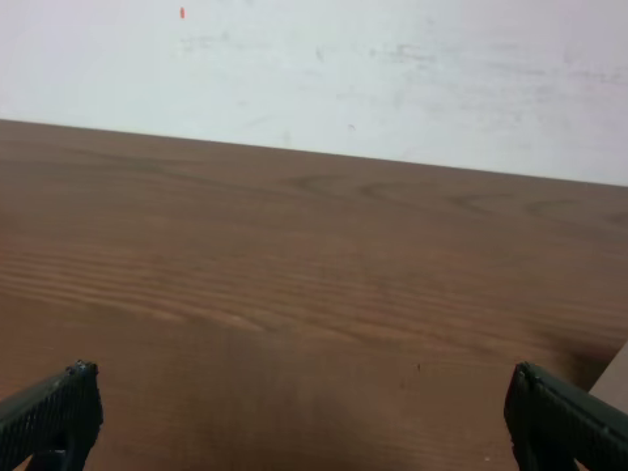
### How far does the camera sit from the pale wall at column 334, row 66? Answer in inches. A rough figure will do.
The depth is 22 inches.

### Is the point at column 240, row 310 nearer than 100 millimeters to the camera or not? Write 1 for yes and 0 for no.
0

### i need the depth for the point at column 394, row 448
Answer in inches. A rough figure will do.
Close to 10 inches.

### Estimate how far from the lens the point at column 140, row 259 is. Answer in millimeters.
380 millimeters, roughly.

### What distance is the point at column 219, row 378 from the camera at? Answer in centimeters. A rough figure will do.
It's roughly 29 centimeters from the lens.

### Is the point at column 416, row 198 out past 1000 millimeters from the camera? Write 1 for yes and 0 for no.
0

